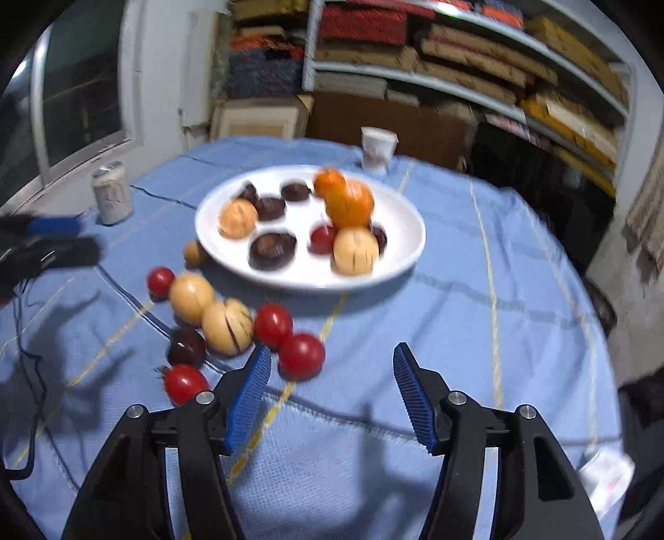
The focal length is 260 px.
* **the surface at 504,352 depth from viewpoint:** 7.7 inches
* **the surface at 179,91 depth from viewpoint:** 37.5 inches
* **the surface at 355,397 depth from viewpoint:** 6.4 inches
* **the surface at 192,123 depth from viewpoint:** 46.1 inches
